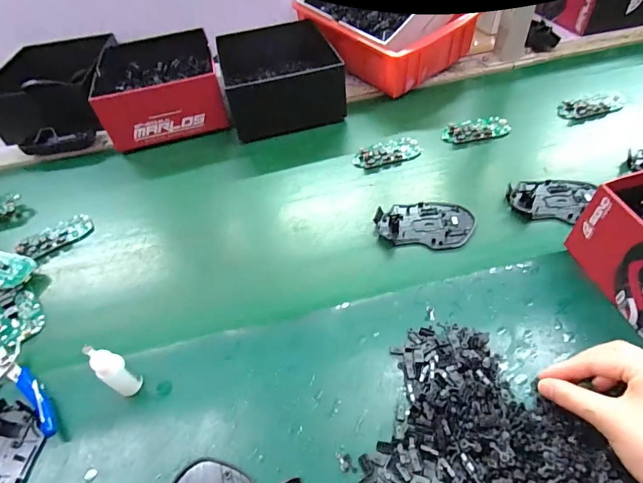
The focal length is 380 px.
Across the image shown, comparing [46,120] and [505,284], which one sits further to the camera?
[46,120]

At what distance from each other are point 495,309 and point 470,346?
0.05 meters

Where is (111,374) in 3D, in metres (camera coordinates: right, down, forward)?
(-0.178, 0.113, 0.325)

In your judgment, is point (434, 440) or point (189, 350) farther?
point (189, 350)

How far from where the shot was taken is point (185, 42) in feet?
2.46

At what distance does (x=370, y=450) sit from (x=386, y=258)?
207 mm

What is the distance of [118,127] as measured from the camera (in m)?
0.59

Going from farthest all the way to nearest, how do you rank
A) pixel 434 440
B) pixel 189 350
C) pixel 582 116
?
pixel 582 116, pixel 189 350, pixel 434 440

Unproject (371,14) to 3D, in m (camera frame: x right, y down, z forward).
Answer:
(0.085, -0.384, 0.648)

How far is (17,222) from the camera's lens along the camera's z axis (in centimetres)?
55.0

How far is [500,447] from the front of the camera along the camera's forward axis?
28.6 centimetres

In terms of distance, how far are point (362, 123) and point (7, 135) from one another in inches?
24.32

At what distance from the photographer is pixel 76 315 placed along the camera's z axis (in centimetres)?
42.5

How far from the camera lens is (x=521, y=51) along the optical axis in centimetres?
68.7

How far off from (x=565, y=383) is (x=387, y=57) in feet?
1.68

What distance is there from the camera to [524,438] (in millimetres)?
291

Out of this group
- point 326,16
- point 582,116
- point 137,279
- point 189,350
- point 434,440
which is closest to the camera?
point 434,440

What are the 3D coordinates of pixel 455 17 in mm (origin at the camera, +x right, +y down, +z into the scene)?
(219, -367, 625)

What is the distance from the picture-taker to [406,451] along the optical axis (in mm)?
298

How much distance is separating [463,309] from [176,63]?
0.69 meters

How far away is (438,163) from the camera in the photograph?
547 millimetres

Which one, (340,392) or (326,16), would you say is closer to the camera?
(340,392)

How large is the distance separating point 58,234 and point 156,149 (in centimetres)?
20.5
